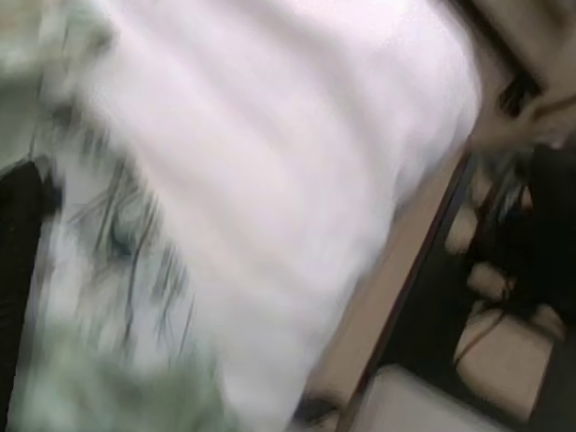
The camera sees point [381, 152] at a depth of 497 millimetres.
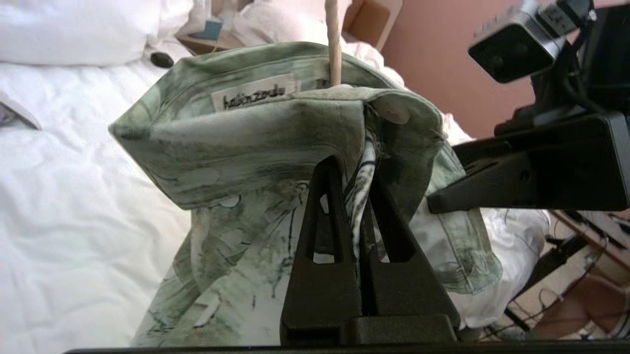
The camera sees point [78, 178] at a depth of 530 millimetres.
